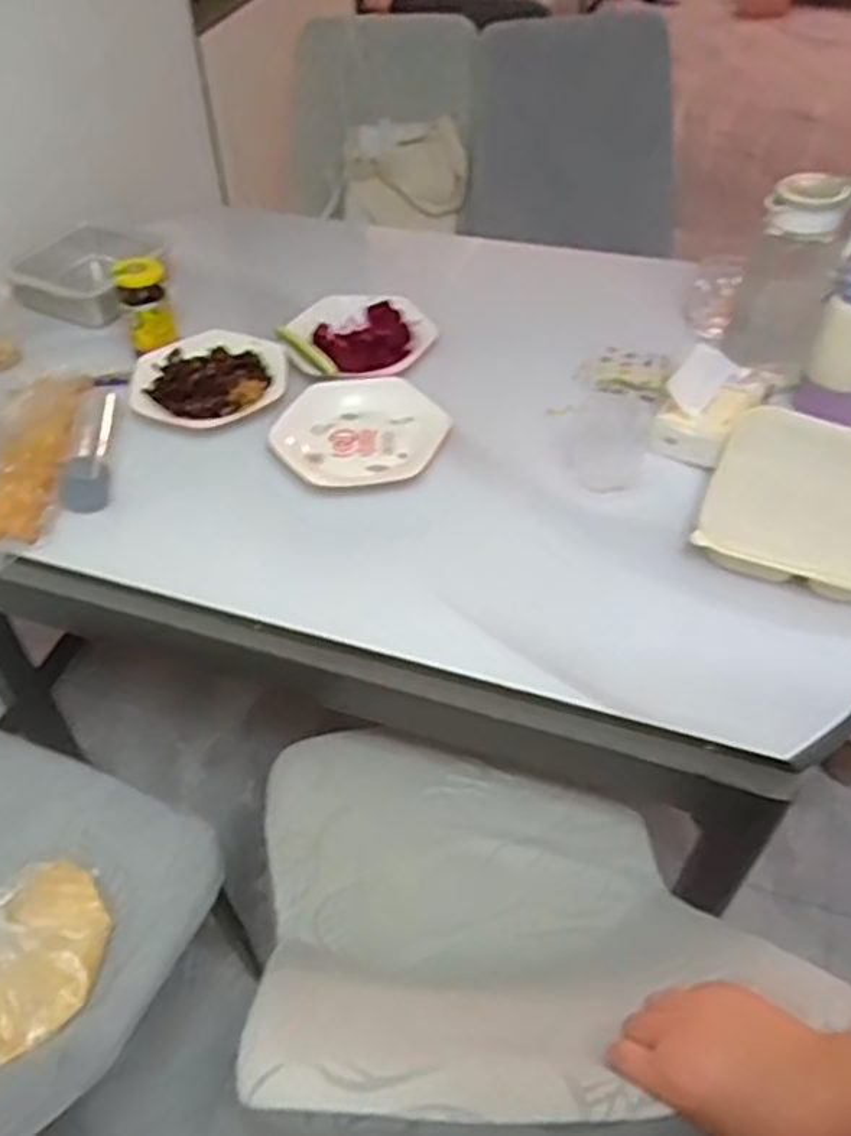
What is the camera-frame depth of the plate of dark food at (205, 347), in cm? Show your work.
Edges: (130, 407), (286, 354)
True span across the view ≈ 21.4 cm
Apparent span = √((286 − 130)² + (407 − 354)²) = 165 px
Focal length ≈ 880 px
Depth = focal length × true span ÷ apparent span = 880 × 21.4 ÷ 165 = 114.1 cm
